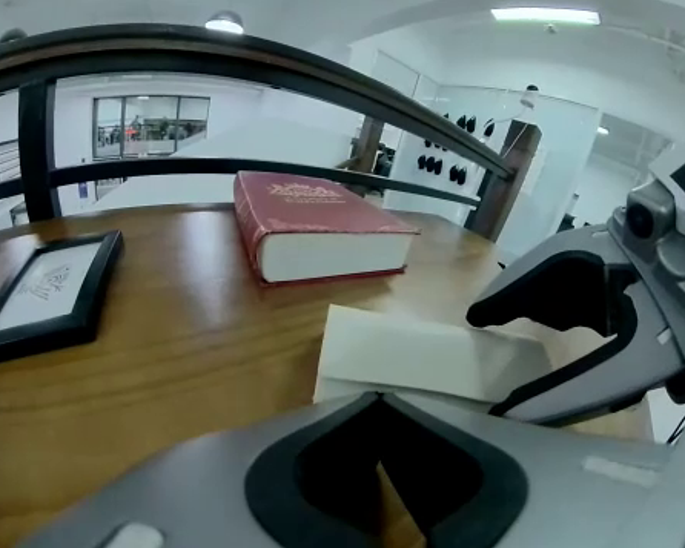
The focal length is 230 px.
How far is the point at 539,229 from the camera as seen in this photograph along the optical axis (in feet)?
7.35

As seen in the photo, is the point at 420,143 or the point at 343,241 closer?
the point at 343,241

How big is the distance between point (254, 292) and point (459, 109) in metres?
4.14

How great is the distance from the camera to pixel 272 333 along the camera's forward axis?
0.15m

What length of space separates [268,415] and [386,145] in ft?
14.78

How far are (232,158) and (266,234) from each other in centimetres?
33.2

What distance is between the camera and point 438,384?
11.6 cm

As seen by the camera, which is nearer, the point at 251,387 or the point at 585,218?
the point at 251,387

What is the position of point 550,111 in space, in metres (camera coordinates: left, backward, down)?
(-2.448, -1.825, -2.065)

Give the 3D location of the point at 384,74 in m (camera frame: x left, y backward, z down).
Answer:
(-0.523, -2.748, -2.915)

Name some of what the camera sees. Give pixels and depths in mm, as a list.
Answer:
- case (409, 352): 127 mm

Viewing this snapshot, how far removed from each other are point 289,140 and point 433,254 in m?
1.99

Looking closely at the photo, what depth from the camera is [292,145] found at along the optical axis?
1.90 metres

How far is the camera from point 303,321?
166 millimetres

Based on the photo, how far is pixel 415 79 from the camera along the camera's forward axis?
2.91m

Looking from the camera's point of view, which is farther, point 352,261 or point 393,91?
point 393,91

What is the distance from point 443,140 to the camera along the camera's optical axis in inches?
24.37

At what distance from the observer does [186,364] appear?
115mm
